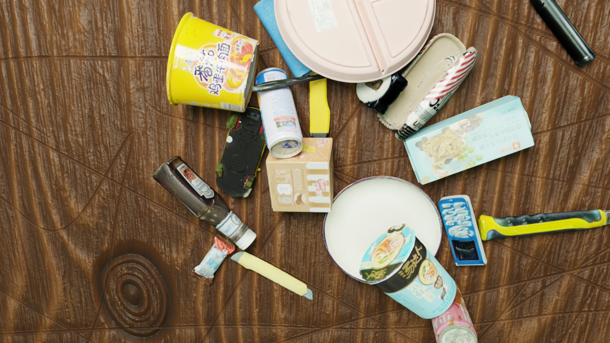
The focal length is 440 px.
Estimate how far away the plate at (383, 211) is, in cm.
72.7
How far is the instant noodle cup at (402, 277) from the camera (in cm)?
67.0
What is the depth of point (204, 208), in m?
0.716
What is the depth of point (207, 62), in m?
0.596
